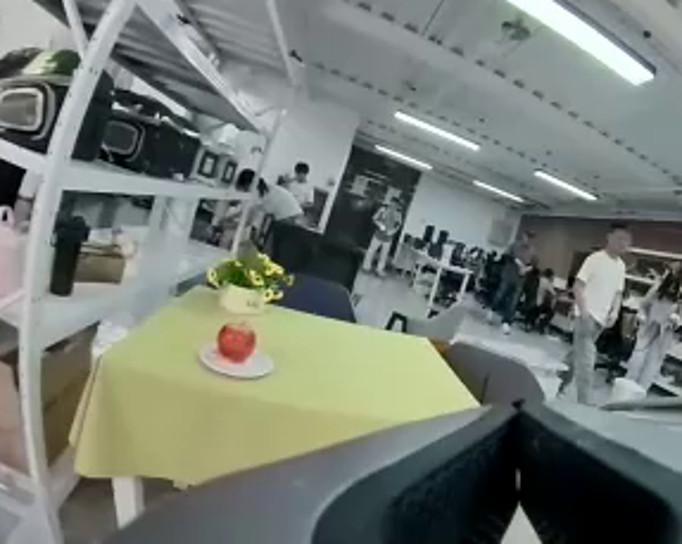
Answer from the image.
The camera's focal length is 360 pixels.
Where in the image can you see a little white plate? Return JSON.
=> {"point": [248, 369]}
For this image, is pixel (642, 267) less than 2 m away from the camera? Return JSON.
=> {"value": false}
